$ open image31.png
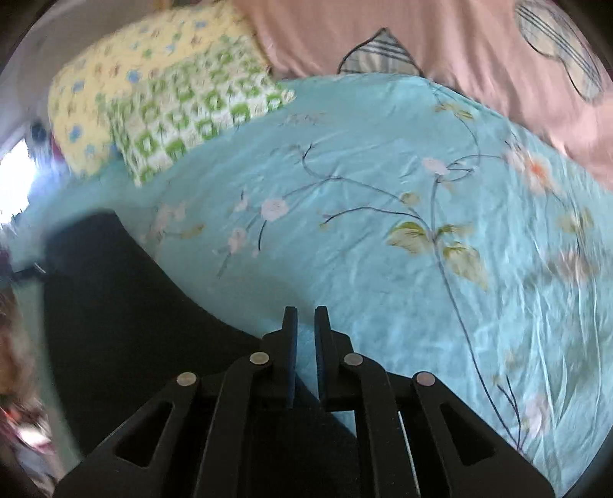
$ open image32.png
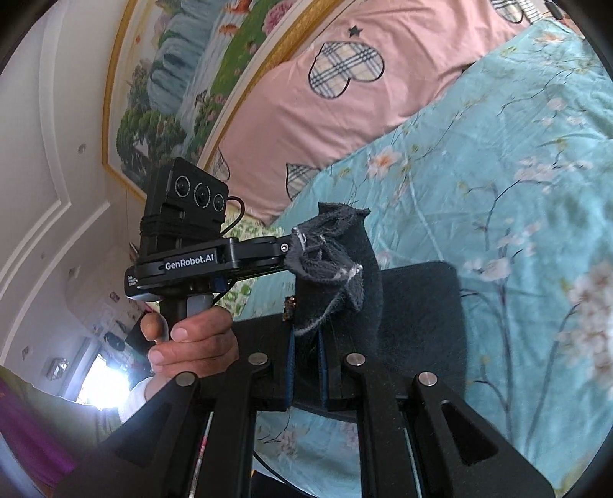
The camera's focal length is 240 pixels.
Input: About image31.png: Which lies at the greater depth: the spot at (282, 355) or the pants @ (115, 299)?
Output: the pants @ (115, 299)
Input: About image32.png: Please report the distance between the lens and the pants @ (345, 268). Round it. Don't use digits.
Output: ten centimetres
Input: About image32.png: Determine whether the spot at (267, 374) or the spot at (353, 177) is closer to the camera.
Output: the spot at (267, 374)
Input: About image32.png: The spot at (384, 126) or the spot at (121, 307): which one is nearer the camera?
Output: the spot at (384, 126)
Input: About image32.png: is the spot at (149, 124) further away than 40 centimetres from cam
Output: yes
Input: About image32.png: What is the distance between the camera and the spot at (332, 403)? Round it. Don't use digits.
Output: six centimetres
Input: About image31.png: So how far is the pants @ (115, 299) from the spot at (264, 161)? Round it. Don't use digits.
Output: twenty-two centimetres
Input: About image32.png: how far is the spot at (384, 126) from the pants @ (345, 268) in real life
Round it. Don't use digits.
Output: fifty-nine centimetres
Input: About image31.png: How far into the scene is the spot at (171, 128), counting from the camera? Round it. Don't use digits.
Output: thirty-two centimetres
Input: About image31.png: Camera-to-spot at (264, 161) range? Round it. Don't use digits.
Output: twenty-six centimetres
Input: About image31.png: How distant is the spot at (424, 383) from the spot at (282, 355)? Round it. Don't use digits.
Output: five centimetres
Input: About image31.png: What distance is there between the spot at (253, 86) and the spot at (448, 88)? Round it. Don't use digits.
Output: thirty-six centimetres
